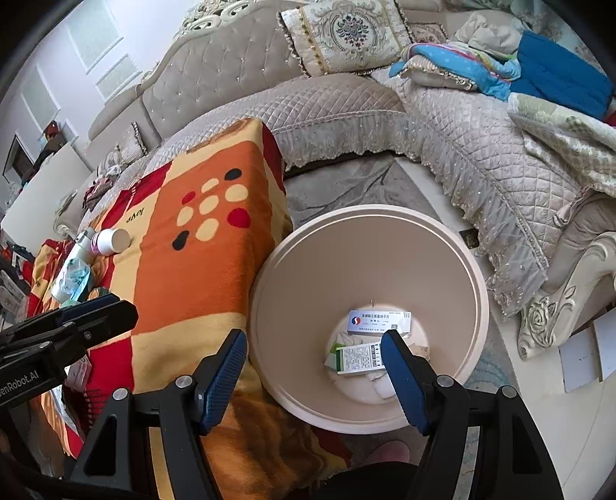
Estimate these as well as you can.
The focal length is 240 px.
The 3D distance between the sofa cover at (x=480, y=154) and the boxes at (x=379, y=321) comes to 50 centimeters.
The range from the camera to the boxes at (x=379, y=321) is 44 centimeters.
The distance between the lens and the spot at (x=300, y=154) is 95 centimeters.
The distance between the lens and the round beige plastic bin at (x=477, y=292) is 19 centimeters.
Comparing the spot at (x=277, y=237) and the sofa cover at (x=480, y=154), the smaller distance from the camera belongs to the spot at (x=277, y=237).
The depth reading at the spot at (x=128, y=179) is 106 centimeters.
